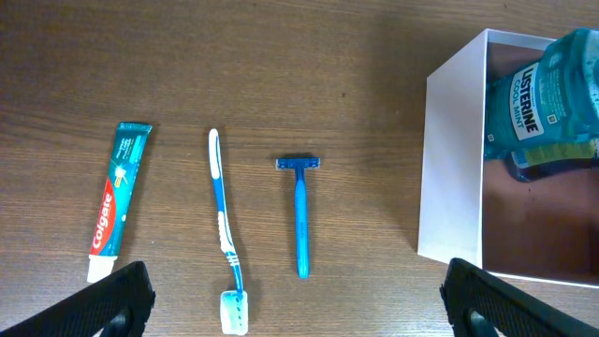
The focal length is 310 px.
Prompt: Would an arrow drawn from the gripper pointing toward the toothpaste tube aim to the left or right?
Response: left

Prompt: If someone accidentally deleted half the image and the toothpaste tube survived, which half went, left or right?
Response: right

